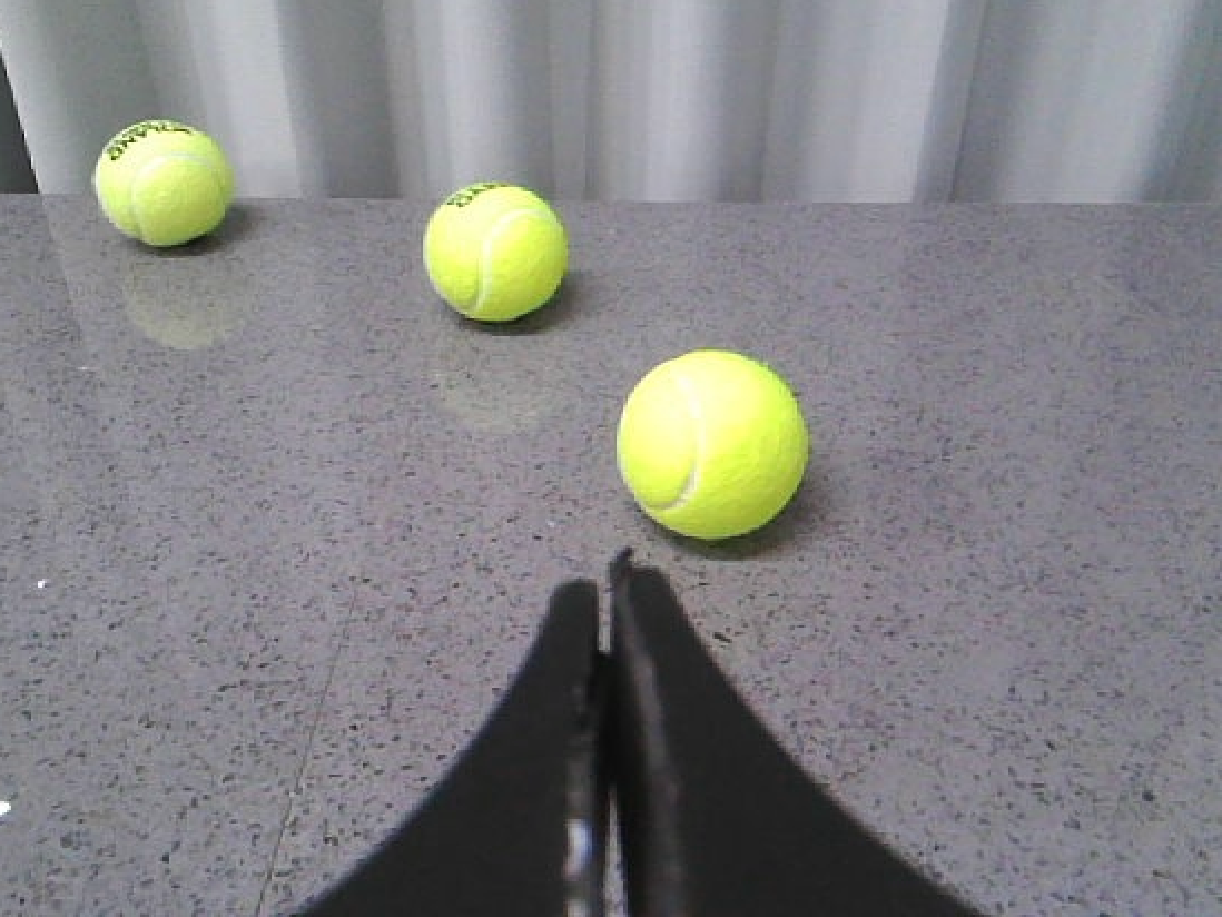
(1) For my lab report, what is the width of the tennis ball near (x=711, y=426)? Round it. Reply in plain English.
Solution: Best guess: 7 cm.
